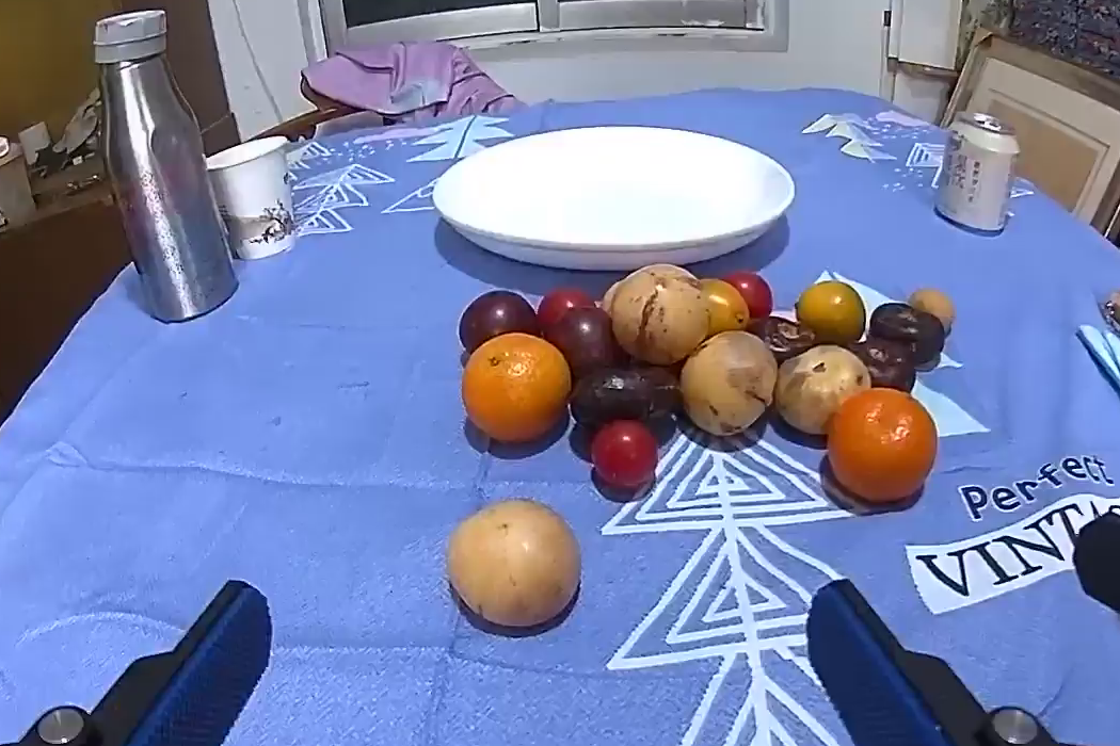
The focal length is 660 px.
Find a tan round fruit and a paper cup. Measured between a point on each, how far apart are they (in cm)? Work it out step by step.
Tan round fruit: pixel (514, 562), depth ≈ 20.9 cm
Paper cup: pixel (248, 177), depth ≈ 43.8 cm
Difference in the image plane ≈ 30.6 cm
Depth difference = 43.8 - 20.9 = 22.9 cm
Straight-line distance = √(difference in the image plane² + depth difference²) = √(30.6² + 22.9²) = 38.2 cm
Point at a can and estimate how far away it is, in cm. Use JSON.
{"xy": [982, 148], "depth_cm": 40.0}
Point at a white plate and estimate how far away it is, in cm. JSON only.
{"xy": [579, 196], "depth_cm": 49.4}
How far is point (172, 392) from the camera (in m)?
0.343
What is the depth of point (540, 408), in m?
0.275
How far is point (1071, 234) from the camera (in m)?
0.427
